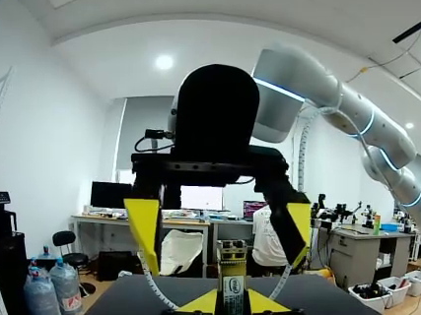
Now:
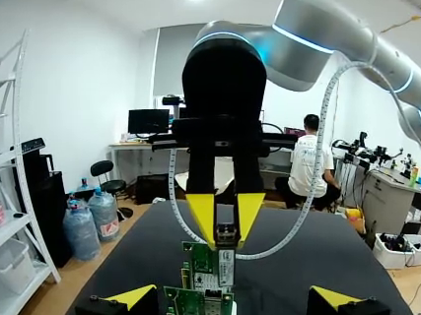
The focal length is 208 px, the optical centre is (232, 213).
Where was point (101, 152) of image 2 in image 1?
[63, 221]
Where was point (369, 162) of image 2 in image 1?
[330, 222]
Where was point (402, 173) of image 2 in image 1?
[364, 225]
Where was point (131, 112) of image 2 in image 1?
[94, 184]
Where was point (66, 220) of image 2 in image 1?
[27, 286]
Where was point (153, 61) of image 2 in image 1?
[118, 132]
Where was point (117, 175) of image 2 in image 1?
[79, 248]
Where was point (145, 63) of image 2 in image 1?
[110, 134]
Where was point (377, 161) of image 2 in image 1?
[338, 219]
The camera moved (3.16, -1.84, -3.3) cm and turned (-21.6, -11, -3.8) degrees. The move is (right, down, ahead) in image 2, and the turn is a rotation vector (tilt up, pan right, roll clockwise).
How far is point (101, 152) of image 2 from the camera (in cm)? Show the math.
Same point in image 1: (63, 221)
Lens distortion: too large to triangulate
Depth by eye ≈ 208.7 cm
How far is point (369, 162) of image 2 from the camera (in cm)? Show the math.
Same point in image 1: (330, 222)
Lens distortion: too large to triangulate
Depth by eye ≈ 174.4 cm
